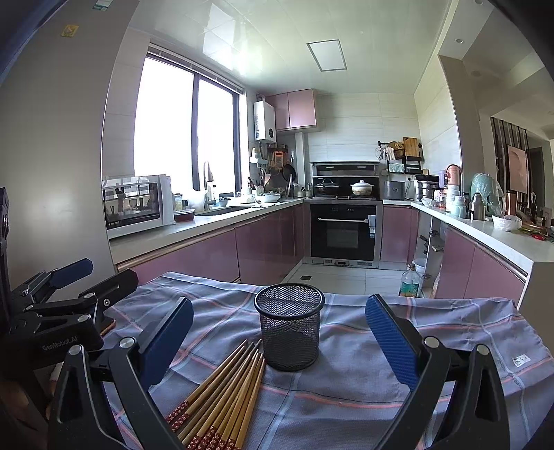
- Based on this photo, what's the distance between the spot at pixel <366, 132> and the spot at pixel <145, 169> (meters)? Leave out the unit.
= 2.62
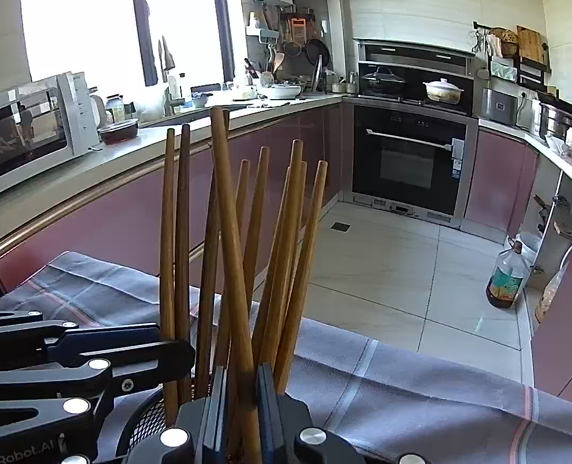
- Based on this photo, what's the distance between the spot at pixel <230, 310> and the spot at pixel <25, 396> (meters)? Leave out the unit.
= 0.08
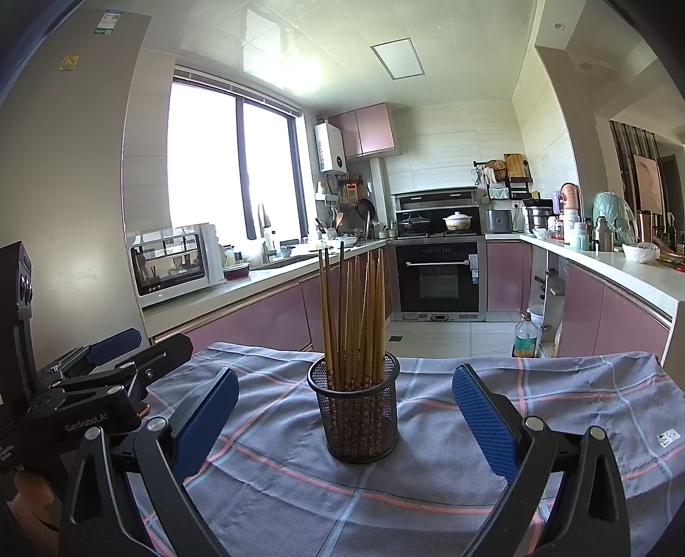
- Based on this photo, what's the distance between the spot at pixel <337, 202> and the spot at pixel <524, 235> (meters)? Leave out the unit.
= 1.83
